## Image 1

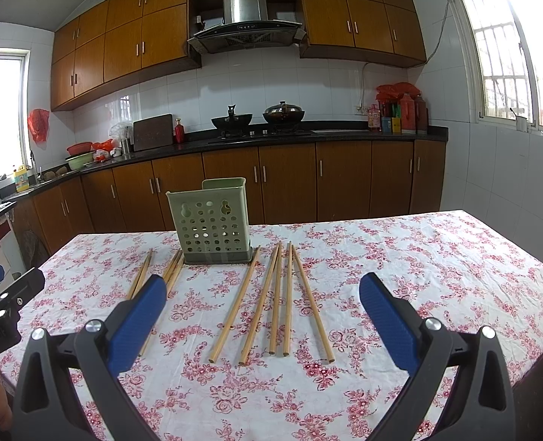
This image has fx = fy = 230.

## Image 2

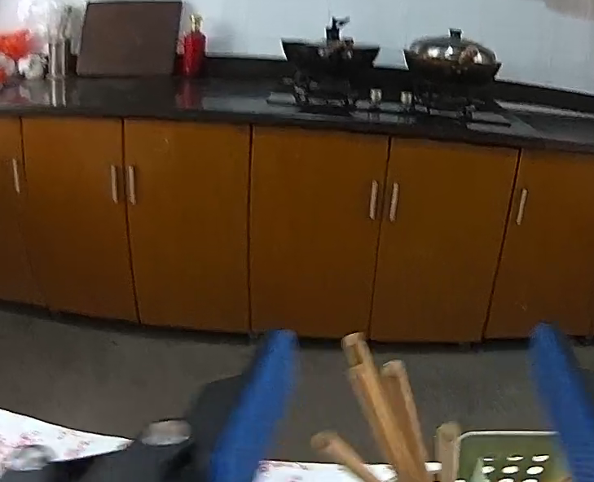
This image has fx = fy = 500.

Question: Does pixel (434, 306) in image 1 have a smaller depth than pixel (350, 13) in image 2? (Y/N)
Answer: Y

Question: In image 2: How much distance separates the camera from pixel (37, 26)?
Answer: about 1670mm

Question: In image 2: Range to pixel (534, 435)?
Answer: about 279mm

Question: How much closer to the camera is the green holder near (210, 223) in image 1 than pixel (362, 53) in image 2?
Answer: 1004mm

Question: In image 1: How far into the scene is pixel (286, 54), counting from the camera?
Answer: about 1639mm

